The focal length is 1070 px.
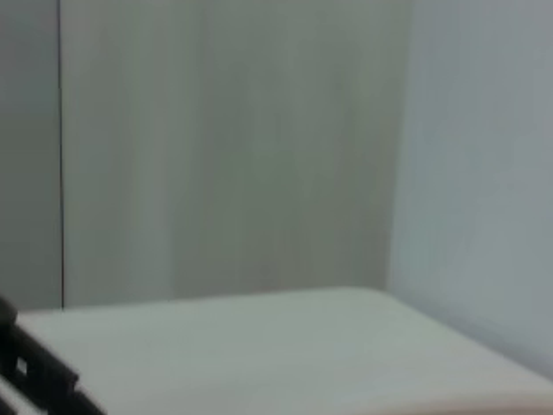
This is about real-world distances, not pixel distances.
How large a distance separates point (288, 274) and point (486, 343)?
0.35 metres

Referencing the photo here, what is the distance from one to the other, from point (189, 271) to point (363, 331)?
501 millimetres

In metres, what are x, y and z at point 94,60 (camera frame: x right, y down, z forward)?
(-0.263, -0.212, 1.536)

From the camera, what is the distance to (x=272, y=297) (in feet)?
2.74

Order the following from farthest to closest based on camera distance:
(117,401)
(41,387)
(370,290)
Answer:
(370,290)
(117,401)
(41,387)

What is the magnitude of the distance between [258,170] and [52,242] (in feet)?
1.47

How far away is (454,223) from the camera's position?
798 mm

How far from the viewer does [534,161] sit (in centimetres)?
71.2

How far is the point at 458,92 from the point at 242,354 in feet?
0.82

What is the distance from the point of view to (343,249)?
1.00 m

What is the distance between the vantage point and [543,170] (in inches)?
27.77

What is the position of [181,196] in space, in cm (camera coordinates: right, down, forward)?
(-11.3, -1.3, 125.6)

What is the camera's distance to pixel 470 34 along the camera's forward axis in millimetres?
768

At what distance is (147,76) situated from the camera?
4.402 ft

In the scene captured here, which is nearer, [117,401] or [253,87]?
[117,401]

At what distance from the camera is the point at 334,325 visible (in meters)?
0.78

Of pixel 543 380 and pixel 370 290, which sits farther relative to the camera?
pixel 370 290

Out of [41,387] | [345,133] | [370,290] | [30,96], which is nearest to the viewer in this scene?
[41,387]

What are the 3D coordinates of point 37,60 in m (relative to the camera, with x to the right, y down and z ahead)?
(-0.310, -0.191, 1.381)

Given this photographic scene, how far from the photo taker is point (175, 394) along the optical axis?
2.071 ft

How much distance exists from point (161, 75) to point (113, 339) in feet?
2.07

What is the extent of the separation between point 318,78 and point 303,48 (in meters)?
0.04

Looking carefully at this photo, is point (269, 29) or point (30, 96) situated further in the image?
point (30, 96)
